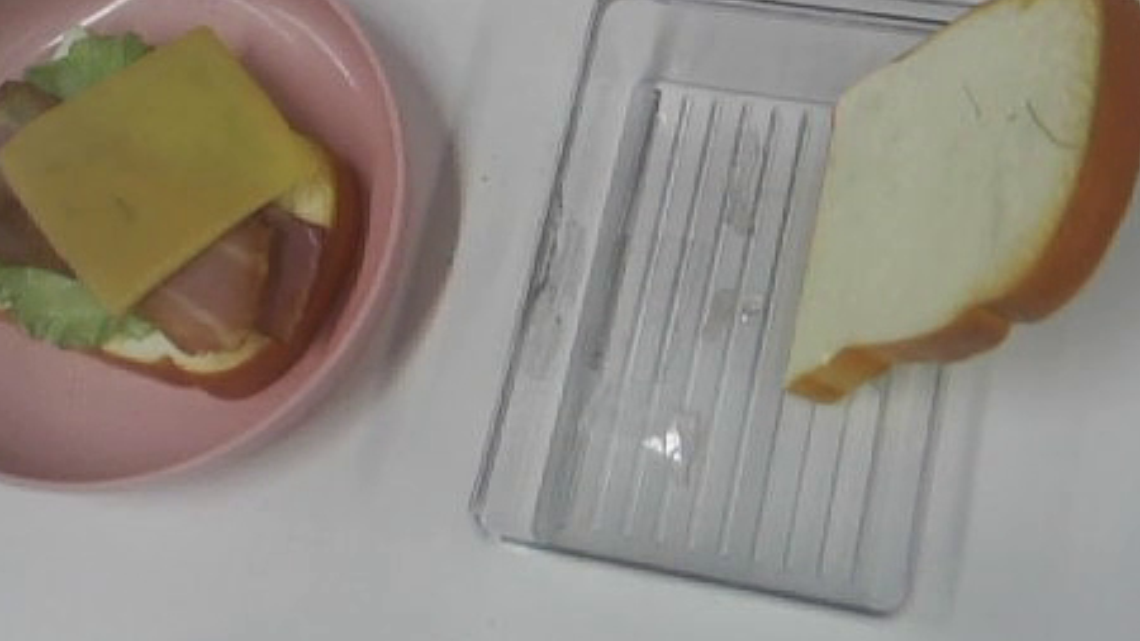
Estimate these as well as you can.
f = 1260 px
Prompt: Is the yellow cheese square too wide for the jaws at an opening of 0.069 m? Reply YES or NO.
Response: YES

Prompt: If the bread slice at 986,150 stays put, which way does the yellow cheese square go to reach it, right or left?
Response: Right

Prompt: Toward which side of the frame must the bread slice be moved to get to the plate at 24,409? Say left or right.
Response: Left

